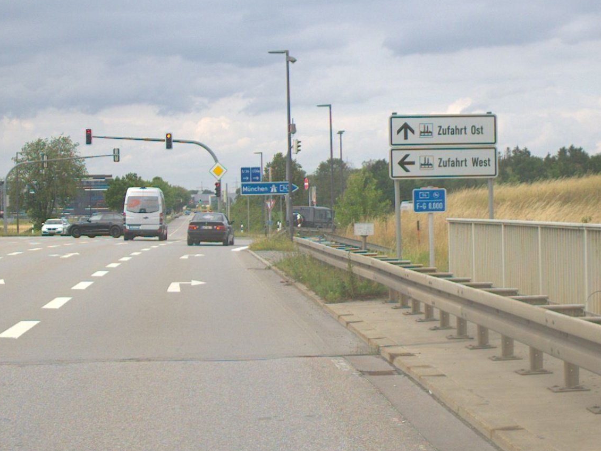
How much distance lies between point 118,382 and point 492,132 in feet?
48.0

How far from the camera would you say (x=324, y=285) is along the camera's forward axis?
31.1 meters

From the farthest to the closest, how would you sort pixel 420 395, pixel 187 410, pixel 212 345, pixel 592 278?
1. pixel 212 345
2. pixel 592 278
3. pixel 420 395
4. pixel 187 410

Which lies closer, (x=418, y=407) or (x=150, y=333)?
(x=418, y=407)

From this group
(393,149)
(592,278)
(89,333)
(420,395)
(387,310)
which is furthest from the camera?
(393,149)

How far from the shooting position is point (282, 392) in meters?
15.0

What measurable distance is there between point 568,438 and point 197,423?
9.36ft

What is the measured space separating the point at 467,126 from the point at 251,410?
16.1m

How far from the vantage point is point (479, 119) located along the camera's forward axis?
29.1m

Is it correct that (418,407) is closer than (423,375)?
Yes

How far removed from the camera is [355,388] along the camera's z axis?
15100 mm

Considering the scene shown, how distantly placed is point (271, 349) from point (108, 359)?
7.06 ft

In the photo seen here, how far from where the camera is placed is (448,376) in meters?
15.3

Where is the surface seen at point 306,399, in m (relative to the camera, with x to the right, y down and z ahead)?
(0.04, 1.35, 14.24)

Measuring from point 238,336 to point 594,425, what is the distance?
32.4 feet

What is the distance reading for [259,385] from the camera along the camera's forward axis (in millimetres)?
15599

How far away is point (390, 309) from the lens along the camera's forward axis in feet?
82.6

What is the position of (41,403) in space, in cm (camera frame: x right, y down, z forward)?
(-198, 135, 1387)

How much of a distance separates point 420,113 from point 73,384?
12.4m

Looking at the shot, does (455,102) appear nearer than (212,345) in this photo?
No

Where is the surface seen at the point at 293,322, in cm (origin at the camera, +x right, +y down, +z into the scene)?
(-10, 126, 2407)

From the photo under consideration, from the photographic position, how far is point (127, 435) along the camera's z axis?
469 inches

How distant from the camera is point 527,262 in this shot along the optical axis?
2081cm
